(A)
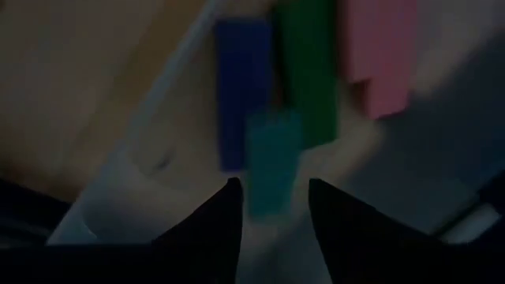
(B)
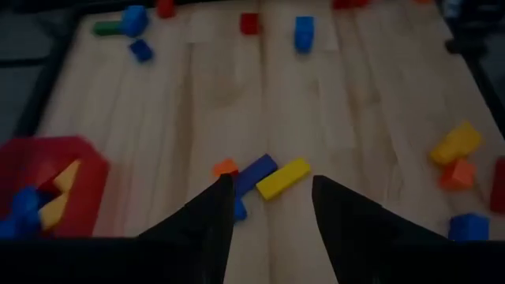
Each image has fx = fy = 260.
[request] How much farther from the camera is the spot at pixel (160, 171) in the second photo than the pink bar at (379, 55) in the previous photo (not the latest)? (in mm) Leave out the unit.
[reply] 262
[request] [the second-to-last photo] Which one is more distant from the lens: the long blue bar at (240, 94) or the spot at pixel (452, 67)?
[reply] spot at pixel (452, 67)
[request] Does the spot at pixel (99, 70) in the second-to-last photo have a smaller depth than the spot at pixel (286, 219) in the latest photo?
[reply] yes
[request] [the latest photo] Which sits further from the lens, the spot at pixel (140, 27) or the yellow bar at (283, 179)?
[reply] spot at pixel (140, 27)
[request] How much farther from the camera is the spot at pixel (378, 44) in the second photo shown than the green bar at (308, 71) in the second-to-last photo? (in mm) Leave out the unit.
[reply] 325
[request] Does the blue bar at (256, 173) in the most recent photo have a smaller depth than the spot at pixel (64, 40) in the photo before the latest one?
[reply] no
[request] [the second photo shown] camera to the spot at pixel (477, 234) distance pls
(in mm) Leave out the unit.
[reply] 278
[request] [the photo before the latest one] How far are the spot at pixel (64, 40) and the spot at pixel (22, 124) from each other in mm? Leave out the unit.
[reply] 49
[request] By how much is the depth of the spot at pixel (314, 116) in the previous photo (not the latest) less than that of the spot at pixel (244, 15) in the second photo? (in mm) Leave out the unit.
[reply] 339
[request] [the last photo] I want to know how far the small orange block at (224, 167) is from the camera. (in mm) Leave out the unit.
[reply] 339
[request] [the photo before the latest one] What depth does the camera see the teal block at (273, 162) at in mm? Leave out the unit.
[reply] 128
